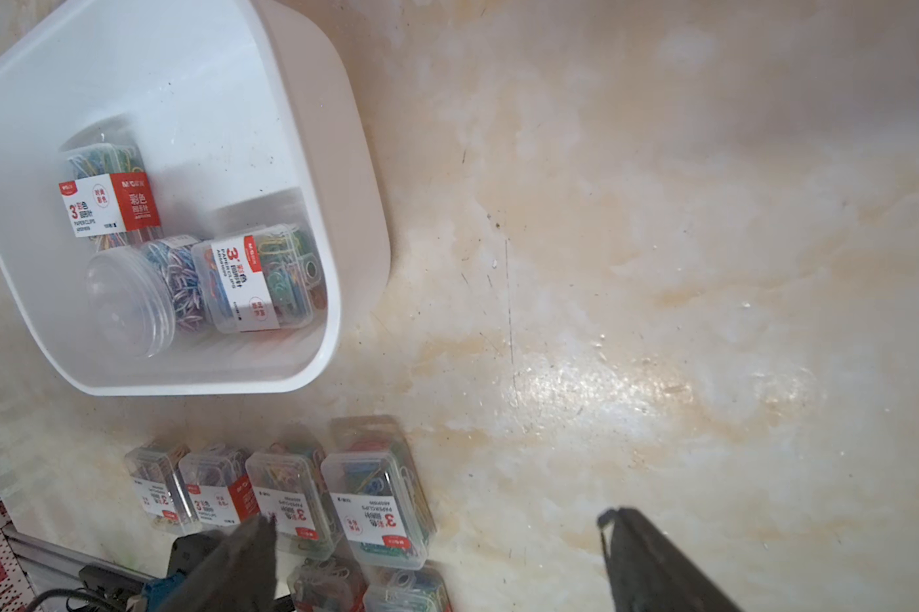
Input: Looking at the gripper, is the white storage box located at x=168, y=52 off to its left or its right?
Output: It's left for the white storage box located at x=168, y=52.
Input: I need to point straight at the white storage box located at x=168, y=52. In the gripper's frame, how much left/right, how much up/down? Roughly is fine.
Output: The alignment correction needed for the white storage box located at x=168, y=52 in gripper coordinates is 5 in to the left and 4 in up.
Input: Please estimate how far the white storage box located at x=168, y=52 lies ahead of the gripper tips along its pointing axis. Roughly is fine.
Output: That'd be 7 in.
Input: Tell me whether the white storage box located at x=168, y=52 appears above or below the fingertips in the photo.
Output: In the photo, the white storage box located at x=168, y=52 is above the fingertips.
